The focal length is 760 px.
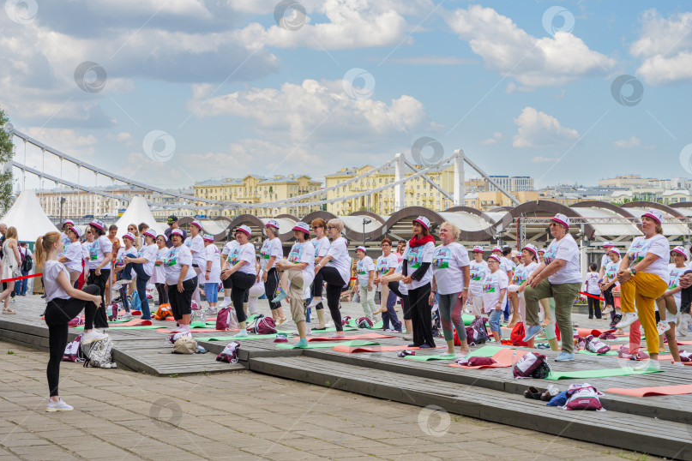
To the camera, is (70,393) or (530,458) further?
(70,393)

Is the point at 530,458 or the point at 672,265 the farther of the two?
the point at 672,265

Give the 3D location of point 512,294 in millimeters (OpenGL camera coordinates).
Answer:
(2778, -1067, -12650)

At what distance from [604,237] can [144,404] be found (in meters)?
42.3

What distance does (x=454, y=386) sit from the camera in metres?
7.78

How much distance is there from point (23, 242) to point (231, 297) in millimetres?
15712

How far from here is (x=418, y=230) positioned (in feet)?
32.7

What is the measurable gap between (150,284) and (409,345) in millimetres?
11057

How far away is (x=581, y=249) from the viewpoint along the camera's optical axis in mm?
27302

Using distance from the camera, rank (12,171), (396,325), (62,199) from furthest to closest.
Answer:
1. (62,199)
2. (12,171)
3. (396,325)

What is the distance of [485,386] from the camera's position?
7.72 metres

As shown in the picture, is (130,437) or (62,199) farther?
(62,199)

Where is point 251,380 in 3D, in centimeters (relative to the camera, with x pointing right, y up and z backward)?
(-115, -182, -923)

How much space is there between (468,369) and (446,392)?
0.94m

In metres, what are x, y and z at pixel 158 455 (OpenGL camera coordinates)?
(-1.34, -1.60, -5.39)

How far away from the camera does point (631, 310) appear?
9.48 meters

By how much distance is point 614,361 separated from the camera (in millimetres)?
9088

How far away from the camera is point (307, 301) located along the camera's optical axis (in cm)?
1575

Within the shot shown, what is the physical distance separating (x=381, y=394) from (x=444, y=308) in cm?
168

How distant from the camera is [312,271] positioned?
10828 millimetres

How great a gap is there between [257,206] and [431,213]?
72.5 ft

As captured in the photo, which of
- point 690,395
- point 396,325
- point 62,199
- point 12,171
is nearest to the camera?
point 690,395

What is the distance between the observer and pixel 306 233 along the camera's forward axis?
36.1 feet
